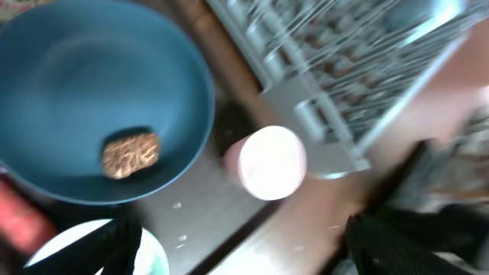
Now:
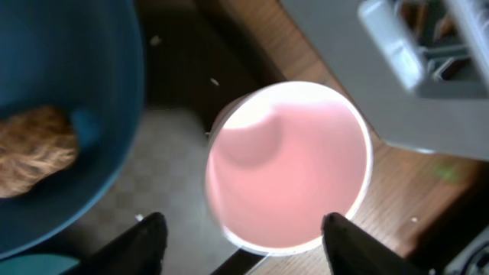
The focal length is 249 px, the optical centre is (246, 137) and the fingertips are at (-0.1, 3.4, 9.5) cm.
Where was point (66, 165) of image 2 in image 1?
[153, 163]
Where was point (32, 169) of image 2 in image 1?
[139, 161]
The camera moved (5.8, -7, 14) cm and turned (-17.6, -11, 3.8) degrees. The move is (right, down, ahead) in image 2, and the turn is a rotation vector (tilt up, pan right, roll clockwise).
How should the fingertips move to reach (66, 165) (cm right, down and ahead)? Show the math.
Same point in image 1: (153, 163)
Lens distortion: small
Without the rotation = (153, 163) rotated by (17.6, 11, -3.8) degrees = (203, 91)
Parallax in x = 203 - 66 = 137 px
Pixels from centre = 203 - 246 = -43 px
Depth = (focal length × move right - pixels from centre × move ahead) / parallax = (249 × 5.8 - (-43) × 14) / 137 = (1444.2 - (-602)) / 137 = 2046.2 / 137 = 14.9 cm
Right of the camera = (x - centre x) × depth / focal length = (66 - 246) × 14.9 / 249 = -10.8 cm
Down from the camera = (y - centre y) × depth / focal length = (165 - 137) × 14.9 / 249 = 1.7 cm
Offset = (right, down, depth) - fingertips = (-10.8, 1.7, 14.9) - (-0.1, 3.4, 9.5) = (-10.7, -1.7, 5.4) cm
Would closing now pinch that exact spot? no
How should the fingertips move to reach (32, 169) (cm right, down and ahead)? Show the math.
Same point in image 1: (139, 161)
Lens distortion: small
Without the rotation = (139, 161) rotated by (17.6, 11, -3.8) degrees = (190, 90)
Parallax in x = 190 - 32 = 158 px
Pixels from centre = 190 - 246 = -56 px
Depth = (focal length × move right - pixels from centre × move ahead) / parallax = (249 × 5.8 - (-56) × 14) / 158 = (1444.2 - (-784)) / 158 = 2228.2 / 158 = 14.1 cm
Right of the camera ≈ -12.3 cm
Down from the camera ≈ 1.8 cm
Offset = (right, down, depth) - fingertips = (-12.3, 1.8, 14.1) - (-0.1, 3.4, 9.5) = (-12.2, -1.6, 4.6) cm
Would closing now pinch that exact spot? no
